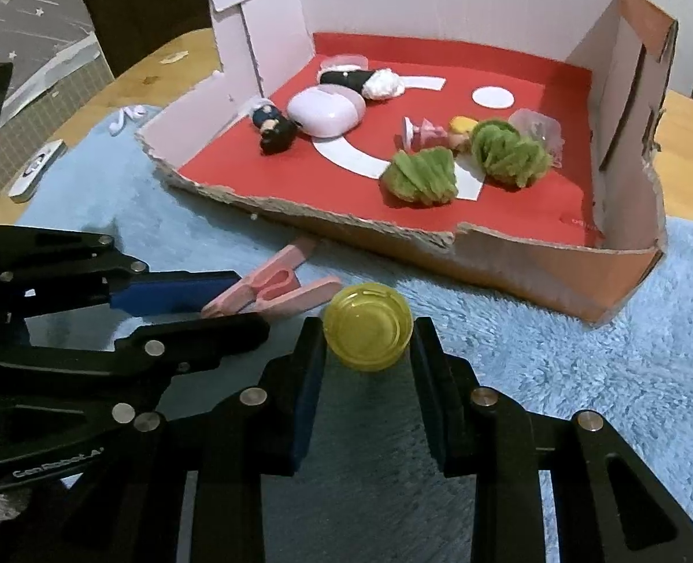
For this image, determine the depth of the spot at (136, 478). 5.2 cm.
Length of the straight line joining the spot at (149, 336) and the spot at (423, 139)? 17.4 cm.
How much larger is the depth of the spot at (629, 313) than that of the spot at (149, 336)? 2.0 cm.
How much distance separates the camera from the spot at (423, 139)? 19.3 cm.
